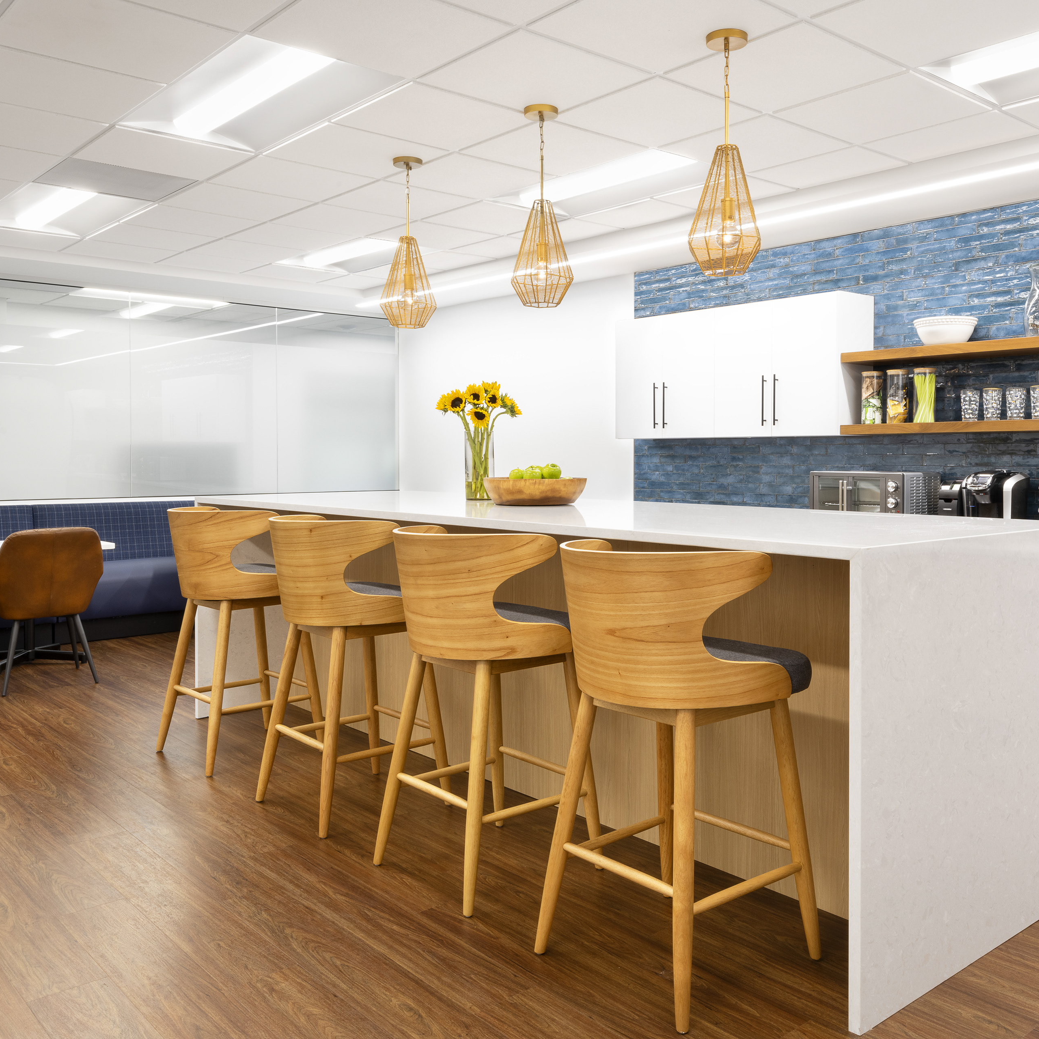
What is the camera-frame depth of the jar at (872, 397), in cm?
551.5
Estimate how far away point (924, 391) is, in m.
5.305
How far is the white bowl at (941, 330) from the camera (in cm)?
530.0
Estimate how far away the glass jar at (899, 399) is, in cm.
547.5
